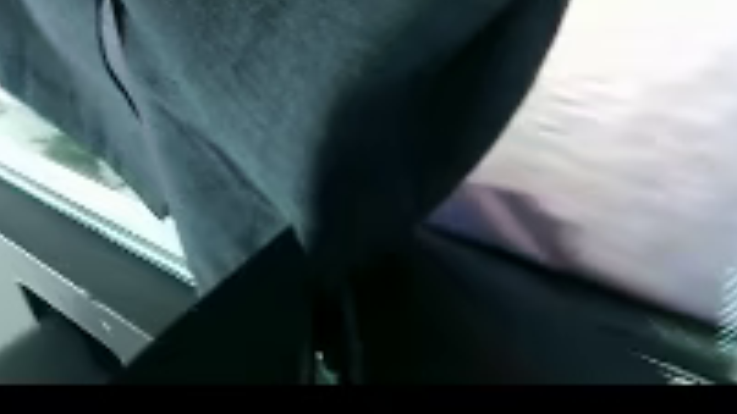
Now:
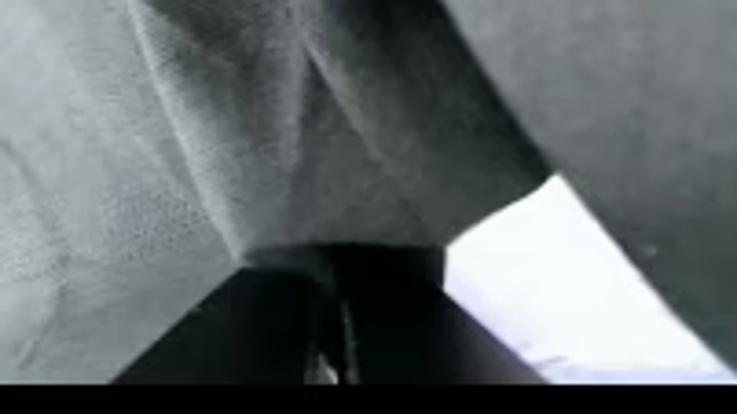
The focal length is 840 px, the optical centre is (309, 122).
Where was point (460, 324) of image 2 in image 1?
on the gripper
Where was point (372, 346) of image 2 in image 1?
on the gripper
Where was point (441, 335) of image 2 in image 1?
on the gripper
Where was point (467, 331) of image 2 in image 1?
on the gripper
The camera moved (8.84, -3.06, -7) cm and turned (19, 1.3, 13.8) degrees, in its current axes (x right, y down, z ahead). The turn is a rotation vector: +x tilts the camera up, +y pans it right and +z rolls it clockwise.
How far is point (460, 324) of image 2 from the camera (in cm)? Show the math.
In image 1: it moves with the camera, so can't triangulate
Depth: about 14.4 cm
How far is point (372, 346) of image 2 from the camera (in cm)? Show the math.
In image 1: it moves with the camera, so can't triangulate
Depth: about 14.5 cm
